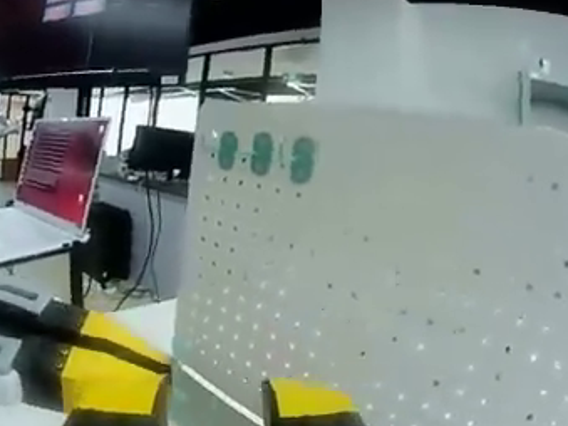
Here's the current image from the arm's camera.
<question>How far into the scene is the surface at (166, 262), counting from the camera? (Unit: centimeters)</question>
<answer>241.9 centimeters or so.</answer>
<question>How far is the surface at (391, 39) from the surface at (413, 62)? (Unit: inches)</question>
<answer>approx 9.8 inches</answer>
